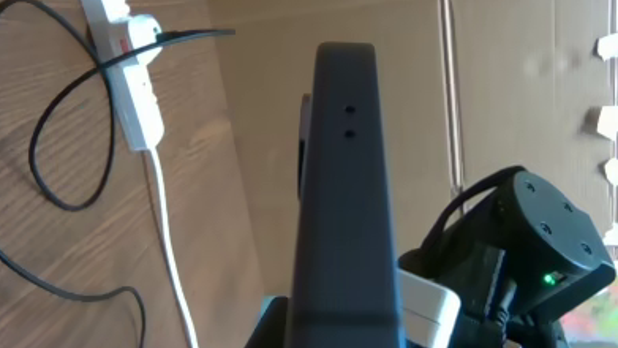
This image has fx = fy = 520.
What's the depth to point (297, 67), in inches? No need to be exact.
Around 38in.
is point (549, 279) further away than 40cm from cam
No.
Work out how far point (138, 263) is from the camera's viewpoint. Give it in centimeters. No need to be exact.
Around 58cm.
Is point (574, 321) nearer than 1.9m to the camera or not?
Yes.
